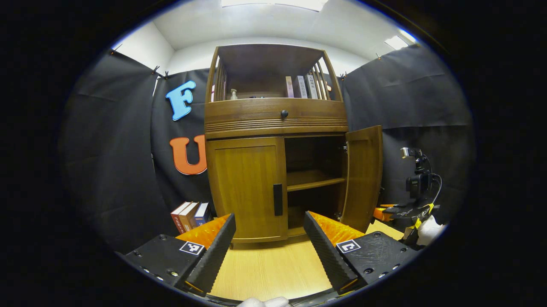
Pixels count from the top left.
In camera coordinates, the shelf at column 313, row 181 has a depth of 574mm.
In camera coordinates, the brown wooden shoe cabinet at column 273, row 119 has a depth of 470mm.
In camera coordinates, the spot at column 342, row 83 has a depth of 1175mm.
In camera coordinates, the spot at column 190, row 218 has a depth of 457mm.
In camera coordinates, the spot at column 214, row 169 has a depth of 456mm.
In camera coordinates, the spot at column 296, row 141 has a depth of 877mm.
